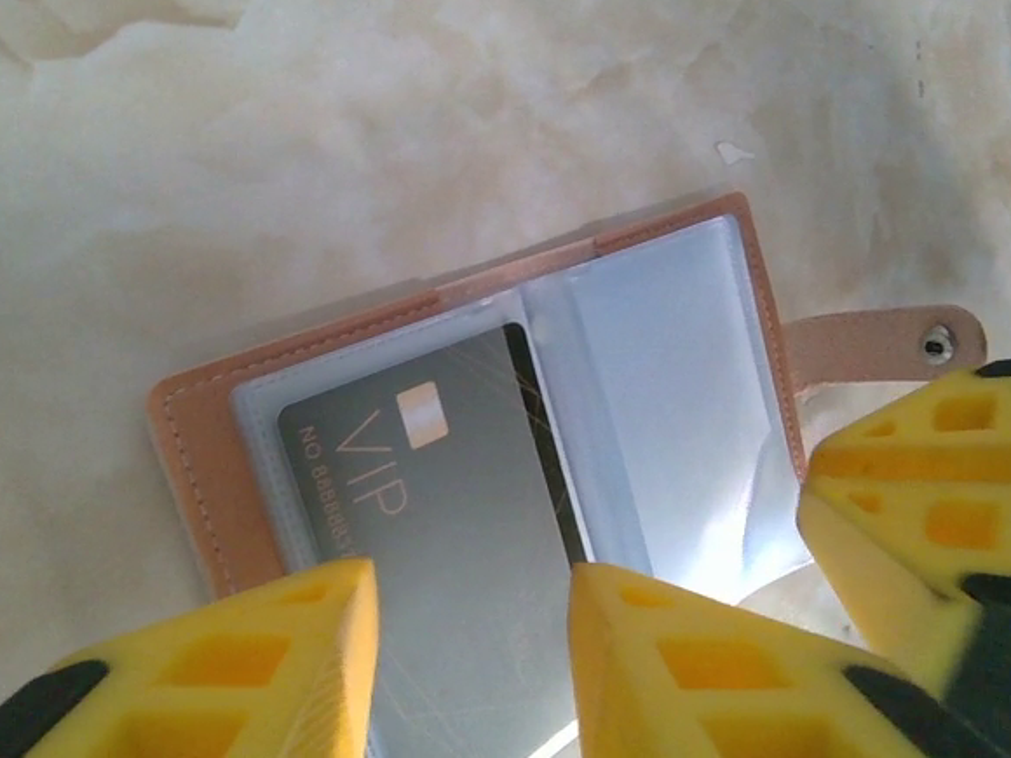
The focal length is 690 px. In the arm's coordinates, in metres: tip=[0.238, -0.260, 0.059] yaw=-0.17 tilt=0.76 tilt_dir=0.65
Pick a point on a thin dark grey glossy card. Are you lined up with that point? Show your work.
Thin dark grey glossy card: pixel (429, 499)
Spot straight below the gripper: (359, 544)
Error right in the image ≈ 0.014 m
Error up in the image ≈ 0.007 m
Image right, in the arm's axes = (cos(yaw), sin(yaw)) = (cos(-0.17), sin(-0.17)) = (0.986, -0.169)
Image up, in the arm's axes = (-sin(yaw), cos(yaw)) = (0.169, 0.986)
Move = error right · image right + error up · image up = 0.014 · (0.986, -0.169) + 0.007 · (0.169, 0.986) = (0.015, 0.005) m
Target = tip + move = (0.238, -0.260) + (0.015, 0.005) = (0.253, -0.255) m
Distance to move = √(0.015² + 0.005²) = 0.016 m
Lined up (within 0.02 m)? 0.016 < 0.02, so yes
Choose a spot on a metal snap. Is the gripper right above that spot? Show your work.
Metal snap: pixel (938, 345)
Spot straight below the gripper: (359, 544)
Error right in the image ≈ 0.143 m
Error up in the image ≈ 0.042 m
Image right, in the arm's axes = (cos(yaw), sin(yaw)) = (cos(-0.17), sin(-0.17)) = (0.986, -0.169)
Image up, in the arm's axes = (-sin(yaw), cos(yaw)) = (0.169, 0.986)
Move = error right · image right + error up · image up = 0.143 · (0.986, -0.169) + 0.042 · (0.169, 0.986) = (0.148, 0.017) m
Target = tip + move = (0.238, -0.260) + (0.148, 0.017) = (0.386, -0.243) m
Distance to move = √(0.148² + 0.017²) = 0.149 m
Lined up (within 0.02 m)? 0.149 ≥ 0.02, so no
